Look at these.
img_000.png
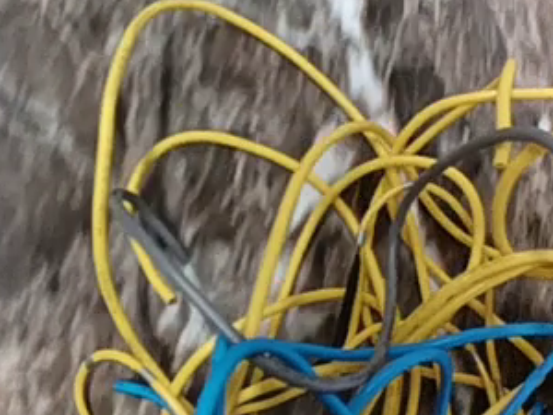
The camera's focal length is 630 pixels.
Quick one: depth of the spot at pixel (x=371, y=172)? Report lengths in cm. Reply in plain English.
Roughly 12.2 cm from the viewpoint.

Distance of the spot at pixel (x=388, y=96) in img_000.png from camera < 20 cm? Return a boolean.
true

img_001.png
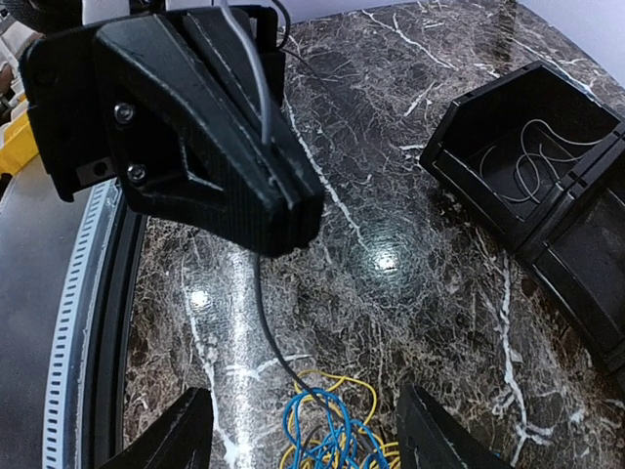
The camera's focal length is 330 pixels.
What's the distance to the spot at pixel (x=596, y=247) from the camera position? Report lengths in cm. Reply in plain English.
I'd say 22.3 cm.

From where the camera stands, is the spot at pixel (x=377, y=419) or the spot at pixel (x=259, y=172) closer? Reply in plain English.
The spot at pixel (x=259, y=172) is nearer.

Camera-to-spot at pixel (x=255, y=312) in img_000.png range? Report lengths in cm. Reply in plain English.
About 10.7 cm.

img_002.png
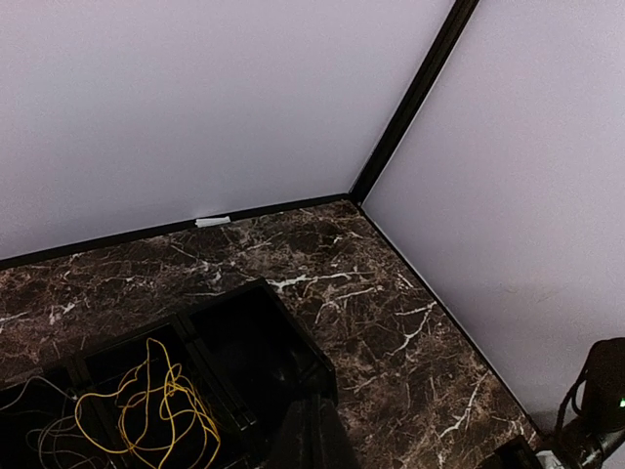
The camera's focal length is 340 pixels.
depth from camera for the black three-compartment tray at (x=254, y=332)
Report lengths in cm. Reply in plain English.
Its depth is about 43.3 cm.

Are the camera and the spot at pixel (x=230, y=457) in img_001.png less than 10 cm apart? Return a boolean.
false

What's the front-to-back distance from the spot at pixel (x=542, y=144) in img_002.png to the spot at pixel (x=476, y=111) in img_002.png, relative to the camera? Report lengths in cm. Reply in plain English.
By about 8.5 cm.

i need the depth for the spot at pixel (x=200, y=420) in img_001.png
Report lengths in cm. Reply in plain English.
Roughly 8.8 cm.

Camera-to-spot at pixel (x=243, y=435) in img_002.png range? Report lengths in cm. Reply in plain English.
Roughly 27.3 cm.

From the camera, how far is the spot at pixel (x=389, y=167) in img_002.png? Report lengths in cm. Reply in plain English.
About 74.2 cm from the camera.

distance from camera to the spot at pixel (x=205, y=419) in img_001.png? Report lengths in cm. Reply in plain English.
9.6 cm from the camera.

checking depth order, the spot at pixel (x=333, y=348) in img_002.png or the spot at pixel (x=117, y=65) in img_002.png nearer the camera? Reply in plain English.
The spot at pixel (x=117, y=65) in img_002.png, by the look of it.

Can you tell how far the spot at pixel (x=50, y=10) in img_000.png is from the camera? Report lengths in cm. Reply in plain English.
10.6 cm.

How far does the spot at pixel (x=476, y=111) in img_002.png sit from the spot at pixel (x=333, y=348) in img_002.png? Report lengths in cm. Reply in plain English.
About 49.6 cm apart.

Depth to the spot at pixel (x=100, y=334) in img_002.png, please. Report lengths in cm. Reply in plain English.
Maybe 35.0 cm.

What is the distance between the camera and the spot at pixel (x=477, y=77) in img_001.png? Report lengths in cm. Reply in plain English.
Somewhere near 37.4 cm.

